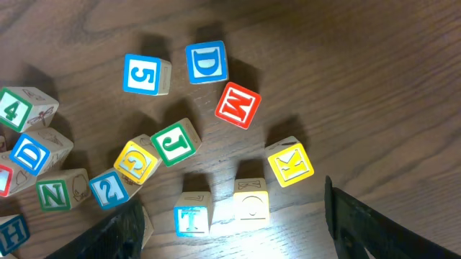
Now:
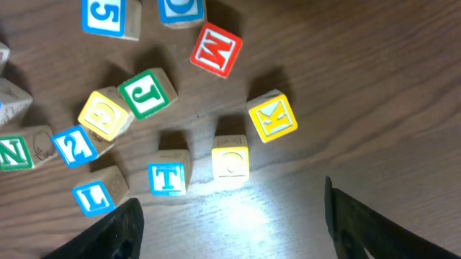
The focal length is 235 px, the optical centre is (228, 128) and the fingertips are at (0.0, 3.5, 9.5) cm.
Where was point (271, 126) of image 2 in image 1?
[289, 172]
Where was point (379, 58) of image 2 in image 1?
[388, 106]
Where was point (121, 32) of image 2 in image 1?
[155, 91]
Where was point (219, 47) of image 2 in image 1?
[240, 102]
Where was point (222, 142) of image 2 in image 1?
[243, 186]
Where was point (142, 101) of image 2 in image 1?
[171, 149]
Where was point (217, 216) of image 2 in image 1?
[238, 257]
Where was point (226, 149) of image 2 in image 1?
[247, 193]
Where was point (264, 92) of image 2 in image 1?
[281, 138]
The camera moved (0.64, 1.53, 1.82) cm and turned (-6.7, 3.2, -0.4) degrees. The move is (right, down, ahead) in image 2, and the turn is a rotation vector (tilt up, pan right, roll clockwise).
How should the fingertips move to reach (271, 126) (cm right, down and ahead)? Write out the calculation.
Match in image 1: (289, 172)
Lens distortion: small
Without the rotation = (289, 172) rotated by (6.7, -3.2, 0.4) degrees = (274, 144)
Parallax in y = 144 - 126 = 18 px
Pixels from centre = 144 - 128 = 16 px
Depth = (focal length · move down - pixels from centre · move ahead) / parallax = (235 · 1.53 - 16 · 1.82) / 18 = (359.55 - 29.12) / 18 = 330.43 / 18 = 18.4 cm
Right of the camera = (x - centre x) · depth / focal length = (271 - 228) · 18.4 / 235 = 3.4 cm
Down from the camera = (y - centre y) · depth / focal length = (126 - 128) · 18.4 / 235 = -0.2 cm
Offset = (right, down, depth) - fingertips = (3.4, -0.2, 18.4) - (0.0, 3.5, 9.5) = (3.4, -3.7, 8.9) cm
Between the fingers? no
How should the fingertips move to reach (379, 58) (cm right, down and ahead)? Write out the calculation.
Match in image 1: (388, 106)
Lens distortion: small
Without the rotation = (388, 106) rotated by (6.7, -3.2, 0.4) degrees = (372, 80)
Parallax in y = 80 - 58 = 22 px
Pixels from centre = 80 - 128 = -48 px
Depth = (focal length · move down - pixels from centre · move ahead) / parallax = (235 · 1.53 - (-48) · 1.82) / 22 = (359.55 - (-87.36)) / 22 = 446.91 / 22 = 20.3 cm
Right of the camera ≈ 13.2 cm
Down from the camera ≈ -6.1 cm
Offset = (right, down, depth) - fingertips = (13.2, -6.1, 20.3) - (0.0, 3.5, 9.5) = (13.2, -9.6, 10.8) cm
Between the fingers? no
